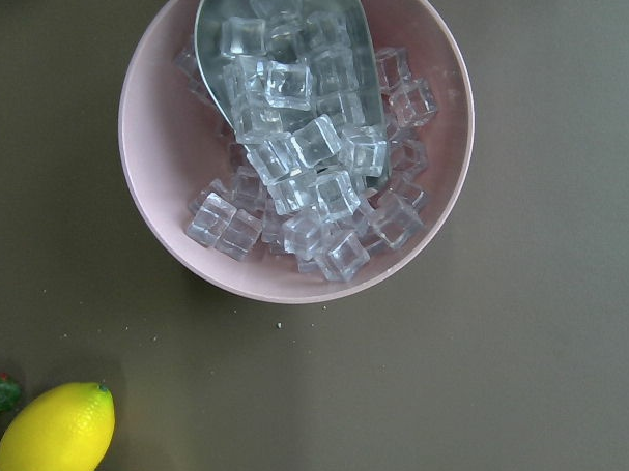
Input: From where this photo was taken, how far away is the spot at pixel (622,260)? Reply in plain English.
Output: The camera is 13.5 inches from the spot at pixel (622,260).
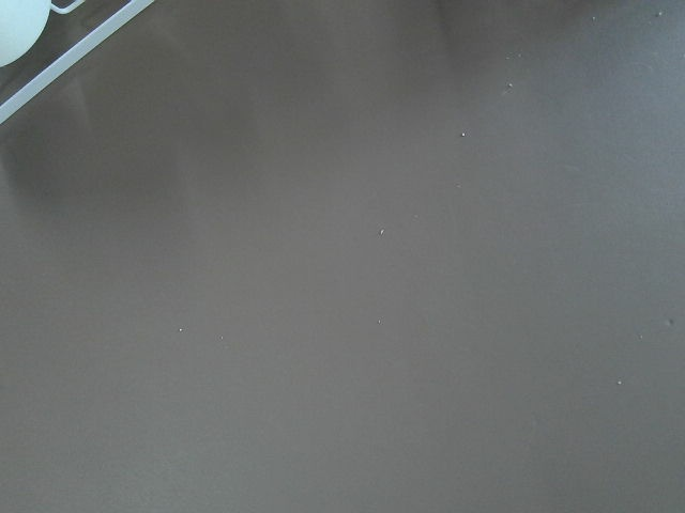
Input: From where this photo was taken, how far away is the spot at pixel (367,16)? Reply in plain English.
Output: The camera is 13.8 inches from the spot at pixel (367,16).
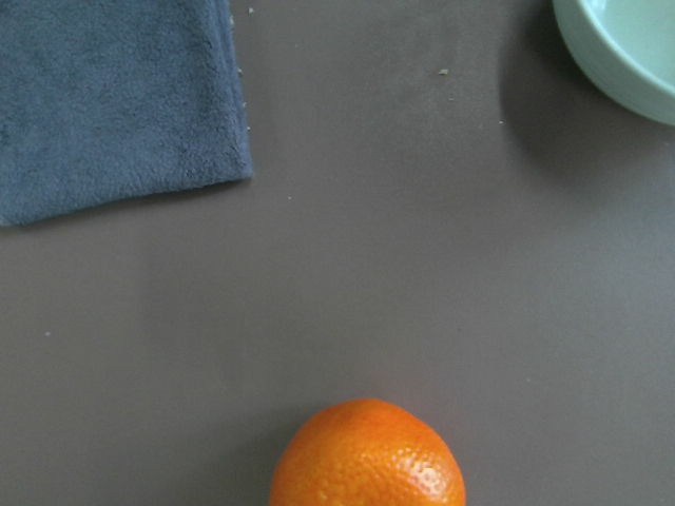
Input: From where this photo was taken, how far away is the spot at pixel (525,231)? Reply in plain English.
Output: The camera is 8.7 inches from the spot at pixel (525,231).
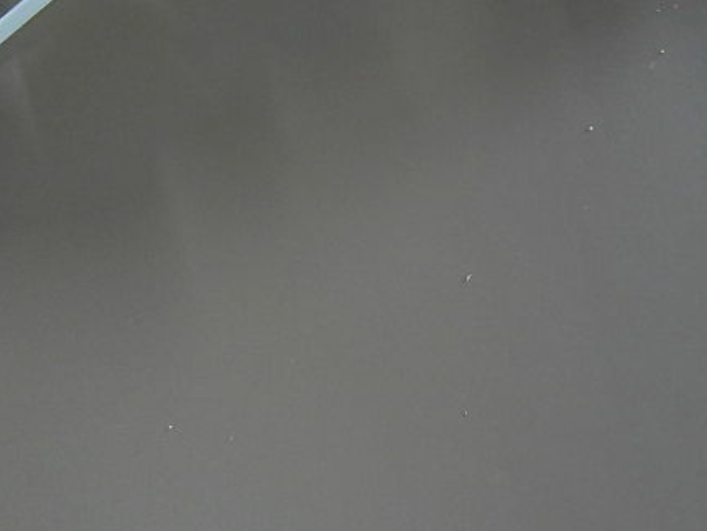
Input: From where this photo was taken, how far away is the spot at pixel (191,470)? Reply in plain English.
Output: The camera is 14.8 inches from the spot at pixel (191,470).
